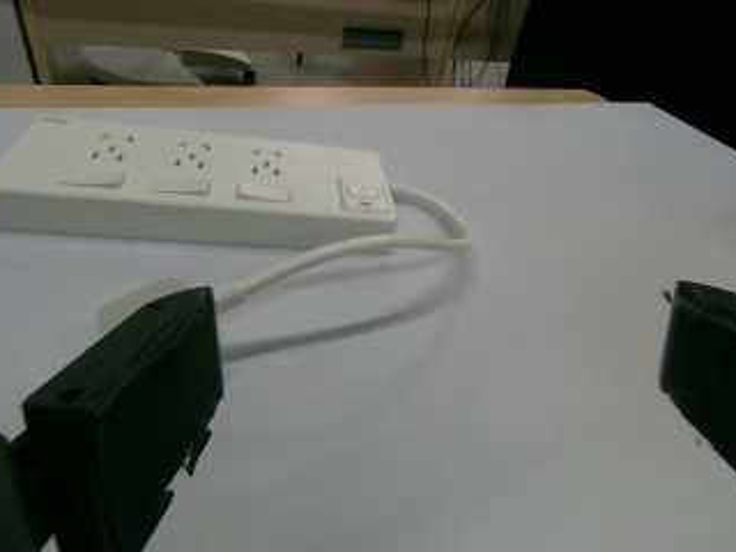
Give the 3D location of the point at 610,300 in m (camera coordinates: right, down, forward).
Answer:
(0.153, 0.015, 0.308)

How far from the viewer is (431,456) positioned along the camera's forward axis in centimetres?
20.3

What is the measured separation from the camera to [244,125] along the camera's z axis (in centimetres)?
40.6

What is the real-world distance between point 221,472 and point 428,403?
0.091 meters

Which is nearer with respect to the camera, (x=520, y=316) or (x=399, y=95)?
(x=520, y=316)

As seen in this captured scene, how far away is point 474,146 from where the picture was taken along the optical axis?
1.493 feet

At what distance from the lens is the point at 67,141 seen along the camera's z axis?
29.4cm

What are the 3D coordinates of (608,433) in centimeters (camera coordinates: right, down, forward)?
(11.2, 7.3, 22.6)

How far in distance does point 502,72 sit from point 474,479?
1.845 meters

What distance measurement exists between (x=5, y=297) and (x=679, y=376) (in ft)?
0.868

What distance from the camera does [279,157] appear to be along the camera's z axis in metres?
0.326

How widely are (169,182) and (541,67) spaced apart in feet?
4.806

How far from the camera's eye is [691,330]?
3.19 inches

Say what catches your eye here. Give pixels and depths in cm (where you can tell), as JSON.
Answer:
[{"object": "cable", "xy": [362, 247]}, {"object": "plug", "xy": [136, 302]}, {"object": "power strip", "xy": [187, 182], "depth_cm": 27.9}]

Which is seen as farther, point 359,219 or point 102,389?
point 359,219

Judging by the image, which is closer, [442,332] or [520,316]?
[442,332]

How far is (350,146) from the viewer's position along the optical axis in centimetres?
41.1

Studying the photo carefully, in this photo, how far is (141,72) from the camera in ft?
5.642
